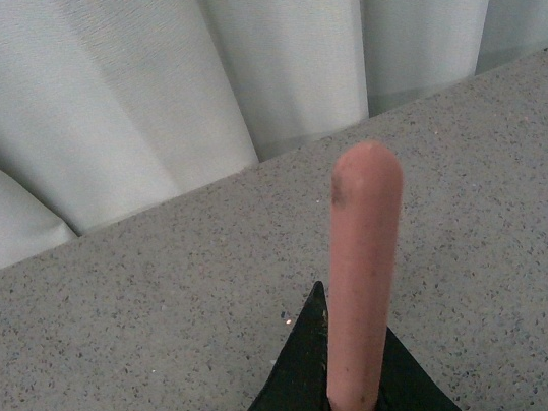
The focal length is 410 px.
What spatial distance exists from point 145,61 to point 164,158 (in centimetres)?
8.1

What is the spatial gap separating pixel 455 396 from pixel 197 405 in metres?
0.148

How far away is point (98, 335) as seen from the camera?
0.286 metres

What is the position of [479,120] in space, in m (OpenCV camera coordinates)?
(0.166, -0.069, 0.320)

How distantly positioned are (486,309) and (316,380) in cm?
21.1

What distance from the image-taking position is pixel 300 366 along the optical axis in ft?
0.228

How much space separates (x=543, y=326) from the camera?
225 mm

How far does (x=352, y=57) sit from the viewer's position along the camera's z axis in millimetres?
309

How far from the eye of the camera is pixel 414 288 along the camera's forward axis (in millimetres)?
255

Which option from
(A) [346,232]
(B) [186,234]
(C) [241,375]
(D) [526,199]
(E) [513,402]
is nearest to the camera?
(A) [346,232]

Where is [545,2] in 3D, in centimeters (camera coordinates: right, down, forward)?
(25.1, -18.8, 36.0)

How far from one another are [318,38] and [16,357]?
31.3 cm

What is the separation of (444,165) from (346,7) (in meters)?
0.136

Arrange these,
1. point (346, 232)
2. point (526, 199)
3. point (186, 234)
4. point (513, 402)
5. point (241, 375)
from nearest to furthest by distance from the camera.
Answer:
point (346, 232), point (513, 402), point (241, 375), point (526, 199), point (186, 234)

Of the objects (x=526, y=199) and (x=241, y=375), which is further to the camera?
(x=526, y=199)

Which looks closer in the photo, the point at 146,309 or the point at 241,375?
the point at 241,375

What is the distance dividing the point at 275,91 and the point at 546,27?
0.273 meters

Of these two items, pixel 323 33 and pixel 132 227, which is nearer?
pixel 323 33

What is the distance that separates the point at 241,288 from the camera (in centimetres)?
28.1

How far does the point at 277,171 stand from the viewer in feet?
1.099

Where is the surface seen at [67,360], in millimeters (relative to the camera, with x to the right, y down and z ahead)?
(-140, 106, 279)

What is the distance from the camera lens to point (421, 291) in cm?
25.2

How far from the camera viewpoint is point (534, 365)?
21.5cm
